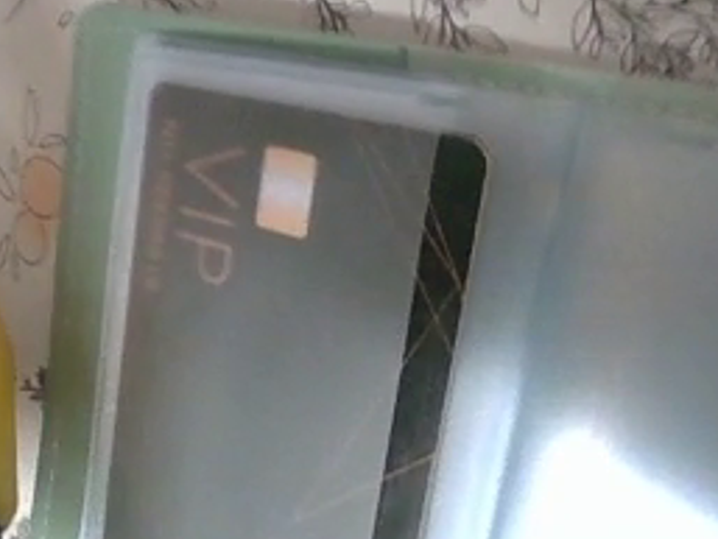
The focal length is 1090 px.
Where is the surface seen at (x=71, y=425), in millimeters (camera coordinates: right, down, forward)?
(-50, 27, 186)

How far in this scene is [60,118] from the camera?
185 millimetres

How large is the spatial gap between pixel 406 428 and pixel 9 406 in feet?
0.220

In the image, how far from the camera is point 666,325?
0.123 meters

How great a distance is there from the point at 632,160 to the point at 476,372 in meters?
0.030

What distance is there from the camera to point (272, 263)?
145 millimetres

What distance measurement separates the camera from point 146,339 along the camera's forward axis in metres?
0.160

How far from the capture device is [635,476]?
12.5 cm

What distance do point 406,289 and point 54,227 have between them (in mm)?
80

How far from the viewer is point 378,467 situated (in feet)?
0.458

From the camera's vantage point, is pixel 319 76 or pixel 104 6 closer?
pixel 319 76

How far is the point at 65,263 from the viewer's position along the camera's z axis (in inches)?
7.35

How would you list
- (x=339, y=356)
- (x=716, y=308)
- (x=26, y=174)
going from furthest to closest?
(x=26, y=174) > (x=339, y=356) > (x=716, y=308)

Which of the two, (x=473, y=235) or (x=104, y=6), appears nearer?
(x=473, y=235)

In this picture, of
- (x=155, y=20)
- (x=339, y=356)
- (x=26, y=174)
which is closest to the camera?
(x=339, y=356)

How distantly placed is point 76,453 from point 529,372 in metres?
0.089

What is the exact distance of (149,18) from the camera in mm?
172

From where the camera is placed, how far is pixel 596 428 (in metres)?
0.127

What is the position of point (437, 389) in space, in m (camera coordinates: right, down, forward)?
(0.009, 0.014, 0.134)

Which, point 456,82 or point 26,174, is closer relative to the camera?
point 456,82

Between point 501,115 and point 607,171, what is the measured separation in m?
0.013

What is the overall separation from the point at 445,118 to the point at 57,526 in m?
0.107

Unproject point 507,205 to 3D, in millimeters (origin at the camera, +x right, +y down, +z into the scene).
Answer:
(16, -7, 128)
